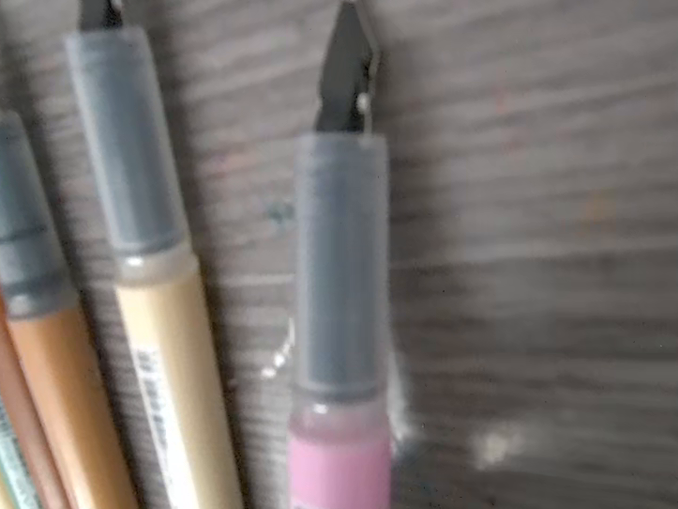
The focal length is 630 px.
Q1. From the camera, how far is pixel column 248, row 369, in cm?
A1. Around 9.5 cm.

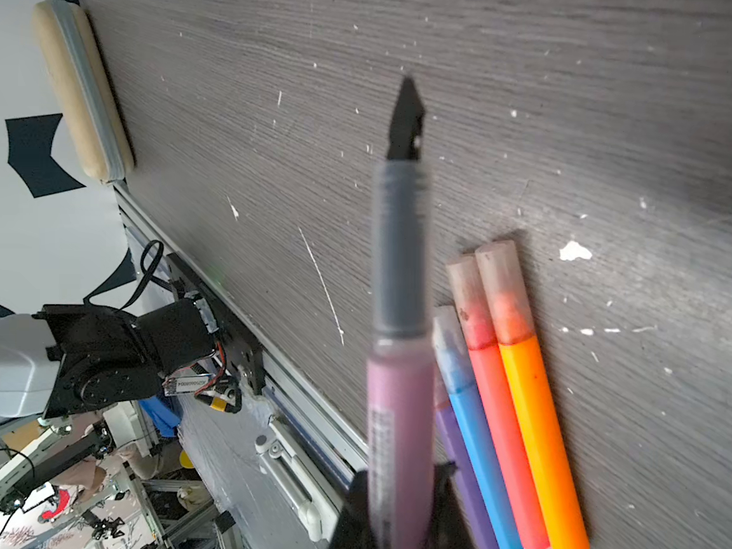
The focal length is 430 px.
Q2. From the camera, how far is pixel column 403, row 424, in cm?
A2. Around 7.1 cm.

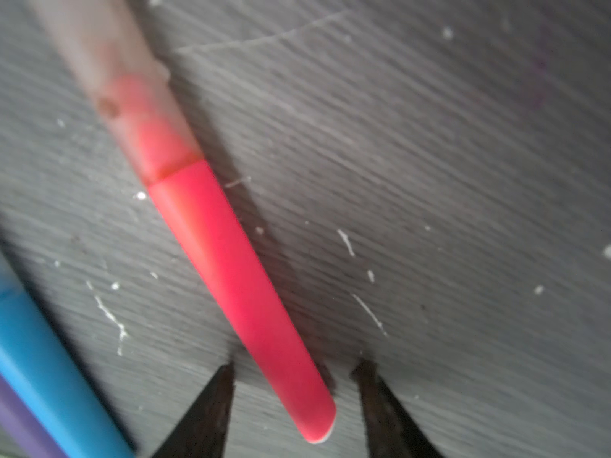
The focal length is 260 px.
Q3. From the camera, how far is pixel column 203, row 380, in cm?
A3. Around 10.0 cm.

